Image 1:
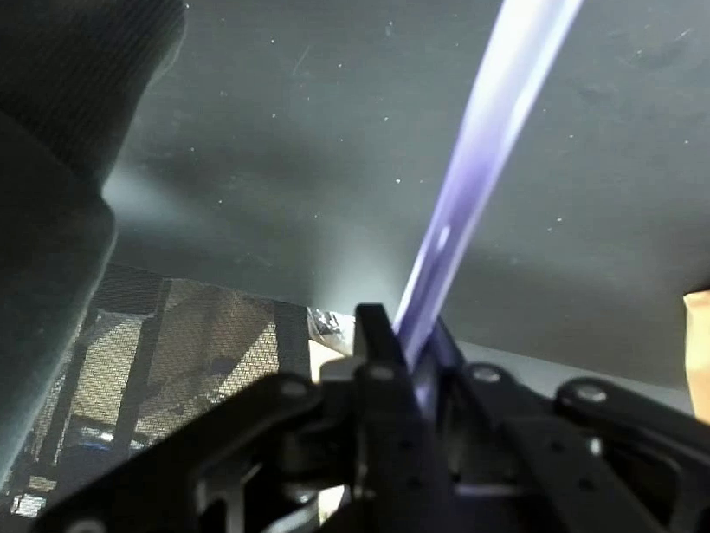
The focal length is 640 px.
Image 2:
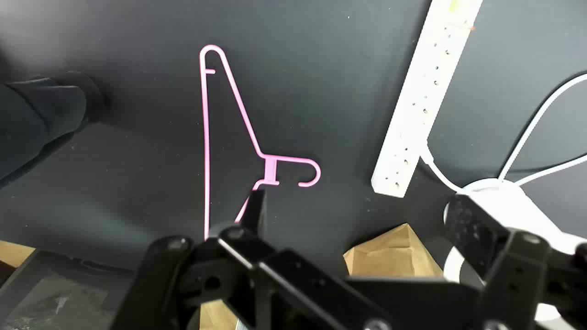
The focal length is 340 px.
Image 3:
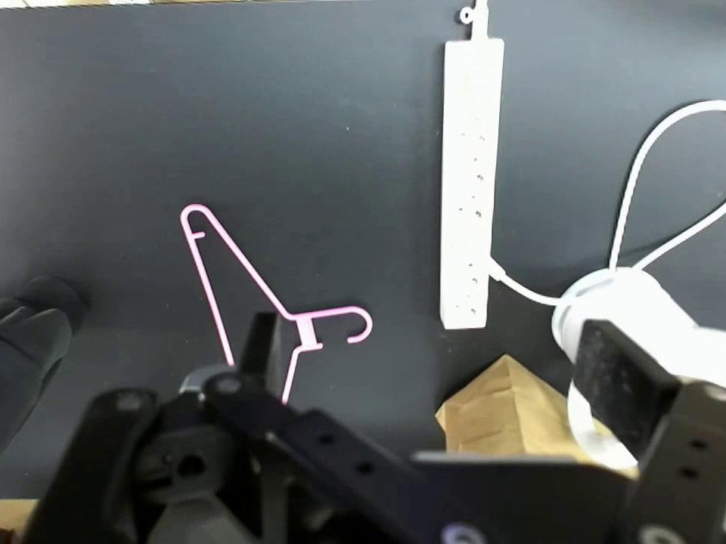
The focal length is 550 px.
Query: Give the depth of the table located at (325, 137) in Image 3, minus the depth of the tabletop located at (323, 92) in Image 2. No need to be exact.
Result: 94 millimeters
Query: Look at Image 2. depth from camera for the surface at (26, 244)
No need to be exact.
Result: about 694 millimeters
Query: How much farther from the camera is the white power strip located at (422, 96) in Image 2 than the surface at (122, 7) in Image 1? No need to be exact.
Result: 323 millimeters
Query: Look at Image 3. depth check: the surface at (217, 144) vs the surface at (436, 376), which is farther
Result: the surface at (436, 376)
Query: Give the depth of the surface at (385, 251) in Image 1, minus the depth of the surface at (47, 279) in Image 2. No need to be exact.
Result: -193 millimeters
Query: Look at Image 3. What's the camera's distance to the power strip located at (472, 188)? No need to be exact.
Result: about 624 millimeters
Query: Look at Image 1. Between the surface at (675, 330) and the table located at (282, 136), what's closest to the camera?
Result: the table located at (282, 136)
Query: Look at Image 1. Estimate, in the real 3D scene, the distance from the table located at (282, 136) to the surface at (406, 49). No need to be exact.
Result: about 106 millimeters
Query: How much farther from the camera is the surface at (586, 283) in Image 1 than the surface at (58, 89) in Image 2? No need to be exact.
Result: 173 millimeters
